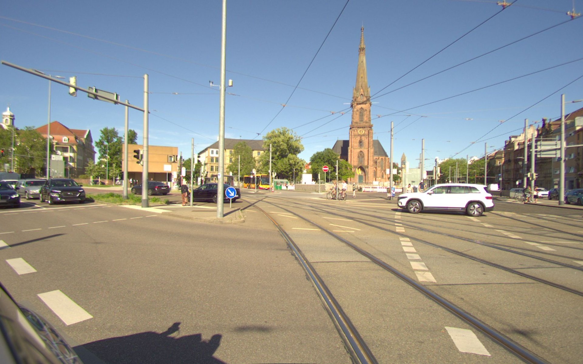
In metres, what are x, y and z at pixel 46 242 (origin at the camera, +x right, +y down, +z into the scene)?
(-6.19, 1.54, 7.81)

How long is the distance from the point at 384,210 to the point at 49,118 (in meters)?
34.4

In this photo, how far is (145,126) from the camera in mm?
16857

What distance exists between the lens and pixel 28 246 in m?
7.35

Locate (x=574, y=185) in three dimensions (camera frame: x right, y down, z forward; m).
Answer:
(71.56, 1.08, 75.44)

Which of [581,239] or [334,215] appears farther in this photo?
[334,215]

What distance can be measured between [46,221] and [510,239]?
15.9 meters

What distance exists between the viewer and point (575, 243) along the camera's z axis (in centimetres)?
789

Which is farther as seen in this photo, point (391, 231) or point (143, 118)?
point (143, 118)

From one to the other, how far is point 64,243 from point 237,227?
463 centimetres

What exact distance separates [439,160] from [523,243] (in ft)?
97.1

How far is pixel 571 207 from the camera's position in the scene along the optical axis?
22.5 metres

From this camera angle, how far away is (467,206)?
1531 centimetres

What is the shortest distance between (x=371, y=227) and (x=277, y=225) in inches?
128

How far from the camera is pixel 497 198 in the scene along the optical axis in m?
14.8

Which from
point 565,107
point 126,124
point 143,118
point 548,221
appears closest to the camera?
point 548,221

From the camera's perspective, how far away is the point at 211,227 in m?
10.0

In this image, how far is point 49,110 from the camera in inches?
1248

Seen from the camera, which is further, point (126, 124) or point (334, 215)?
point (126, 124)

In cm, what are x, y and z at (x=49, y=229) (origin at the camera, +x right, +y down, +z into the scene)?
(-771, 154, 981)

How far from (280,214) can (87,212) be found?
9.50 m

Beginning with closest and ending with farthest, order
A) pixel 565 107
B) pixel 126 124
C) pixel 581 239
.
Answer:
pixel 581 239, pixel 126 124, pixel 565 107

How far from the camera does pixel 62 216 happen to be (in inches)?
530
